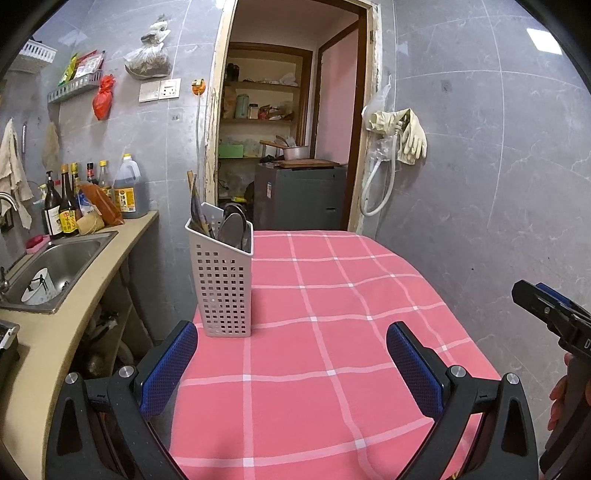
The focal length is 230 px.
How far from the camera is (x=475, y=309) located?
0.60m

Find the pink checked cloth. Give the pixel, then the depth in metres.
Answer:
(333, 333), 0.320 metres

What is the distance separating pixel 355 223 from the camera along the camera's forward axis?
117.4 centimetres

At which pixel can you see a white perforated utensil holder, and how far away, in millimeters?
(223, 281), 261 millimeters

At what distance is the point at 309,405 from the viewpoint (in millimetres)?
200

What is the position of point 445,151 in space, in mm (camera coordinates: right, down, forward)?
(587, -361, 707)

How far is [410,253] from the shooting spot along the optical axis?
3.123 feet

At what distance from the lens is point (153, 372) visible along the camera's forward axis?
0.195ft

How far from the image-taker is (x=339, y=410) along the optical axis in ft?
0.64

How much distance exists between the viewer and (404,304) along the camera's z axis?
390mm

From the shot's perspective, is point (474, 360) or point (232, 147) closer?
point (474, 360)

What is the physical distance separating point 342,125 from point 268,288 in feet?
4.85

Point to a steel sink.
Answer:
[54, 266]

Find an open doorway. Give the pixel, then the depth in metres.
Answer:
(292, 148), 1.602 metres

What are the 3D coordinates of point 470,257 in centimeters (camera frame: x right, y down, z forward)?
(62.5, 4.9, 64.0)

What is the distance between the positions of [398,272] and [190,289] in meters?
0.92

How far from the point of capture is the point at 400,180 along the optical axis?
38.89 inches

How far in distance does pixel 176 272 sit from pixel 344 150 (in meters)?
1.32

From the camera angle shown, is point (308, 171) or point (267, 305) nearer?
point (267, 305)

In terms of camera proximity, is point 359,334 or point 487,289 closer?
point 359,334

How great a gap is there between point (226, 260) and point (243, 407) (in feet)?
0.55
